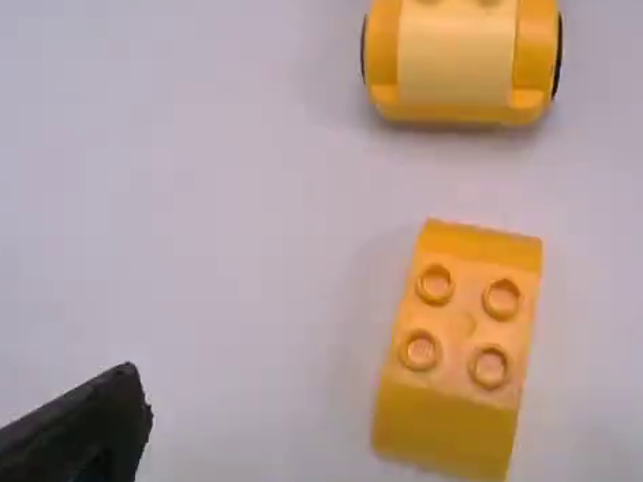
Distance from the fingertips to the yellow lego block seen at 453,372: 22 mm.
